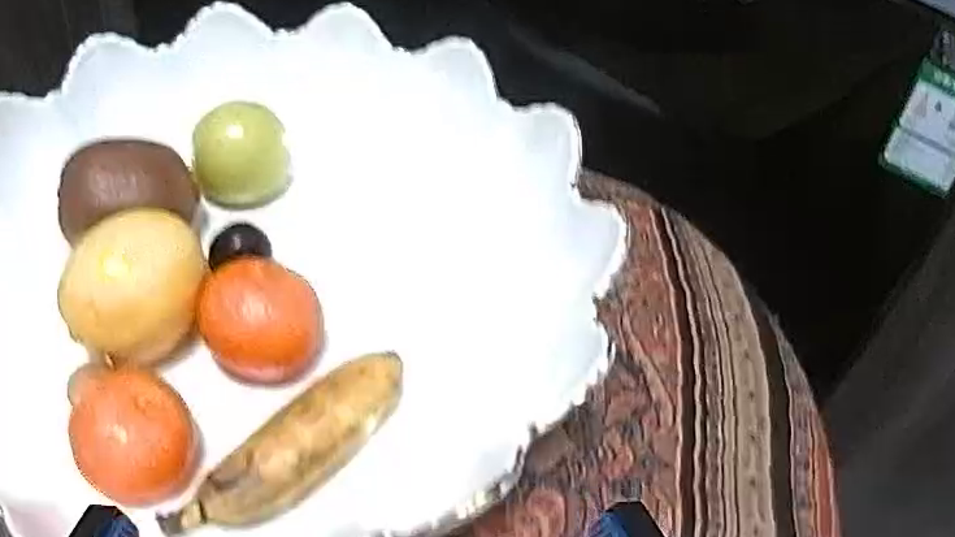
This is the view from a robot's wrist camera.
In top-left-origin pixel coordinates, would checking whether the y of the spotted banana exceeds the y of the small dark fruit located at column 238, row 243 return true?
Yes
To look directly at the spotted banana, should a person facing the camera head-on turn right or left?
Right
